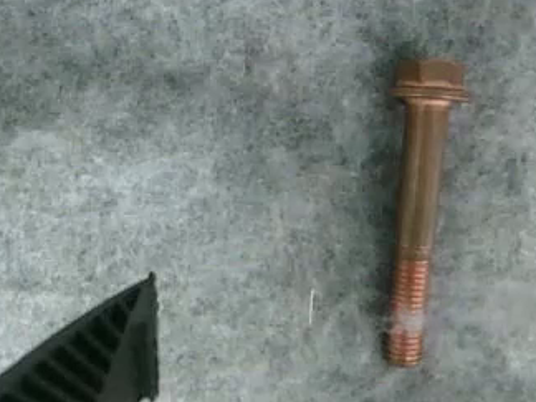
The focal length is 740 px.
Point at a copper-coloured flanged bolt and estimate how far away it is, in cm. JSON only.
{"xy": [427, 83], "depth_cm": 17.5}
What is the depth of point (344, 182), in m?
0.18
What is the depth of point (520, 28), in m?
0.19
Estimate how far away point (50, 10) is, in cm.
17.0
